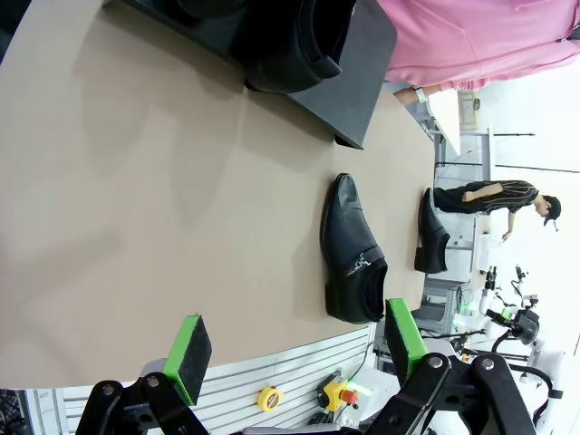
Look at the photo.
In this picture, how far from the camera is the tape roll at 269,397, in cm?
67.1 centimeters
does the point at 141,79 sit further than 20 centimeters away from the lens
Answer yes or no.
yes
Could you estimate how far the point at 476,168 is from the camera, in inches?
132.0 inches
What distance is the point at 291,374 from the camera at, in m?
0.761 meters
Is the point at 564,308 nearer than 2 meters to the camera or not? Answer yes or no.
no
